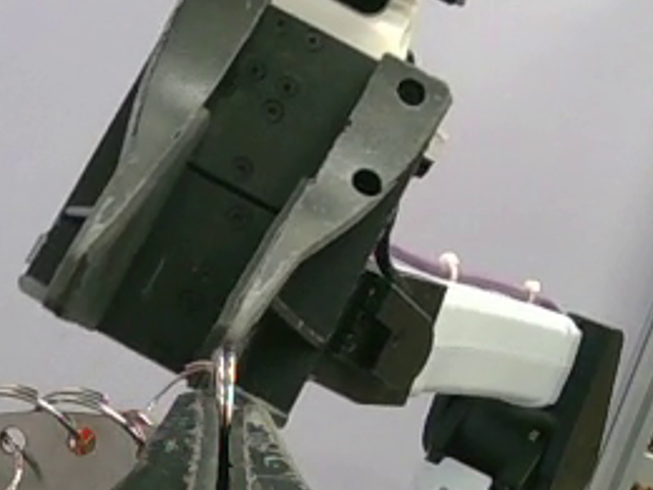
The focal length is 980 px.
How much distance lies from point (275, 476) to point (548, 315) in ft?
1.554

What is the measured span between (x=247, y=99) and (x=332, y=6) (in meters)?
0.044

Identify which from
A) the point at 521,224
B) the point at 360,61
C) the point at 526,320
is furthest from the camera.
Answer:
the point at 521,224

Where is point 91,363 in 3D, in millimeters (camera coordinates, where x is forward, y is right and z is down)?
(816, -200, 101)

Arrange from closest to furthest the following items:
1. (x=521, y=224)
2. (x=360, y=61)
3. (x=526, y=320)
(x=360, y=61) < (x=526, y=320) < (x=521, y=224)

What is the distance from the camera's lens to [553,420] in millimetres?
582

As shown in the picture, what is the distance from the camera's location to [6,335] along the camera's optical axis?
2.646 feet

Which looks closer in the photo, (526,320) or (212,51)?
(212,51)

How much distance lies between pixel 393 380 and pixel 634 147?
538 mm

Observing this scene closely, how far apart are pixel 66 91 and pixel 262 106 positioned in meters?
0.572

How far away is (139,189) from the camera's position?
0.681ft

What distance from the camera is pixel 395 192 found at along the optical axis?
0.880ft

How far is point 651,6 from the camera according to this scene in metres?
0.853

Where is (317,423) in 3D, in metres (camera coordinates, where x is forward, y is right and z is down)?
(0.864, -0.009, 0.159)

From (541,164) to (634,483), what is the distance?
33.9cm

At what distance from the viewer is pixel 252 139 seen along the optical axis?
267 millimetres

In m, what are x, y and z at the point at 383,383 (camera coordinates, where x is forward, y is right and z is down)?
(0.393, 0.022, 0.055)

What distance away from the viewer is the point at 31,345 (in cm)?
80.9

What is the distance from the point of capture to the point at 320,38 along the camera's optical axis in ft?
0.893

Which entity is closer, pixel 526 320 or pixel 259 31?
pixel 259 31

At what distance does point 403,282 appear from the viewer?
0.402m

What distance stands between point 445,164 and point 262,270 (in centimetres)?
63.8
